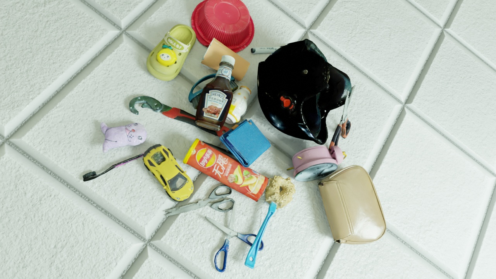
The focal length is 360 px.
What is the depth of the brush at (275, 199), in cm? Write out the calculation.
Opposite edges: (287, 177), (246, 266)
True size across the line of sight ≈ 24.7 cm
Apparent size = √((287 − 246)² + (266 − 177)²) = 98 px
Depth = focal length × true size ÷ apparent size = 360 × 24.7 ÷ 98 = 90.7 cm
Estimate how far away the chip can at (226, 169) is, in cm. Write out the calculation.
Opposite edges: (188, 149), (265, 189)
True size across the line of sight ≈ 21.9 cm
Apparent size = √((265 − 188)² + (189 − 149)²) = 87 px
Depth = focal length × true size ÷ apparent size = 360 × 21.9 ÷ 87 = 90.6 cm
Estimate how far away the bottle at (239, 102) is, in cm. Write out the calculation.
Opposite edges: (244, 85), (233, 124)
True size across the line of sight ≈ 10.8 cm
Apparent size = √((244 − 233)² + (124 − 85)²) = 41 px
Depth = focal length × true size ÷ apparent size = 360 × 10.8 ÷ 41 = 94.8 cm
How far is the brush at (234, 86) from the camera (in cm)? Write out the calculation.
Opposite edges: (188, 100), (235, 79)
True size across the line of sight ≈ 13.8 cm
Apparent size = √((235 − 188)² + (100 − 79)²) = 51 px
Depth = focal length × true size ÷ apparent size = 360 × 13.8 ÷ 51 = 97.4 cm
